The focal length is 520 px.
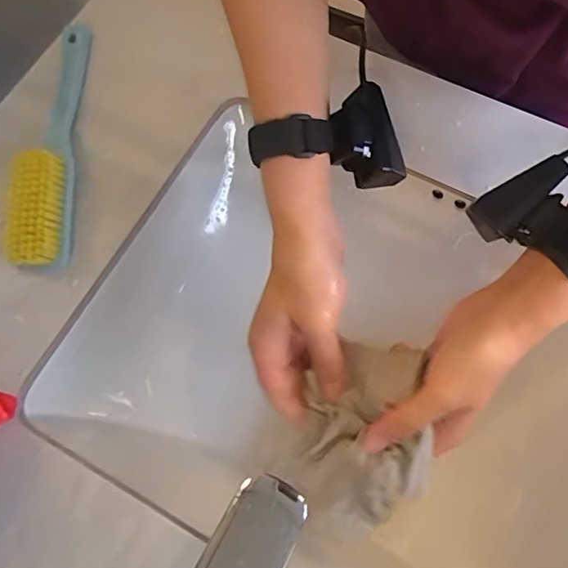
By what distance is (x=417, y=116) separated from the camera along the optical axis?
422 millimetres

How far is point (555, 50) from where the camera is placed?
13.46 inches

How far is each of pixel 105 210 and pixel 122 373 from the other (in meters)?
0.14

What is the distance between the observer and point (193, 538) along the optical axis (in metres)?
0.39

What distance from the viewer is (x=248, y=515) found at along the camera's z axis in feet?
0.86

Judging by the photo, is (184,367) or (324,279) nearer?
(324,279)

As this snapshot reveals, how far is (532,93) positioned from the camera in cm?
41.0

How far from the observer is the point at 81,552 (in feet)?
1.33

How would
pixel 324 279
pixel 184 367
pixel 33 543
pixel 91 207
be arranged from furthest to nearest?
pixel 184 367 > pixel 91 207 > pixel 33 543 > pixel 324 279

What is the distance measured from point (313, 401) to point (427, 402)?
0.261ft

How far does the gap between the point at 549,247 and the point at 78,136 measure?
1.298ft

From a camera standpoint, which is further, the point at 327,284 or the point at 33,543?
the point at 33,543

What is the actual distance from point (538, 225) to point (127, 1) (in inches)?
17.32

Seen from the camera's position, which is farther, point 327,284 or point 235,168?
point 235,168

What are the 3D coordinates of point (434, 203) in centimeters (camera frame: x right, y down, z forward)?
(13.7, -7.5, 44.9)

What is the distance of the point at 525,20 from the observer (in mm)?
333

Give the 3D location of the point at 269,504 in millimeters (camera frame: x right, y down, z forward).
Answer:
(-2, 96, 259)

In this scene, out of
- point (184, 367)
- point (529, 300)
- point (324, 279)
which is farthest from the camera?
point (184, 367)

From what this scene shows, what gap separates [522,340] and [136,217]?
12.47 inches

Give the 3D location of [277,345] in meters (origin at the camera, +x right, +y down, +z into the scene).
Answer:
(0.000, 0.036, 0.352)

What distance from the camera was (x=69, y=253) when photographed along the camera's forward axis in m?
0.46

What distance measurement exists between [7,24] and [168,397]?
507 millimetres

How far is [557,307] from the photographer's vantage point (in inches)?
11.44
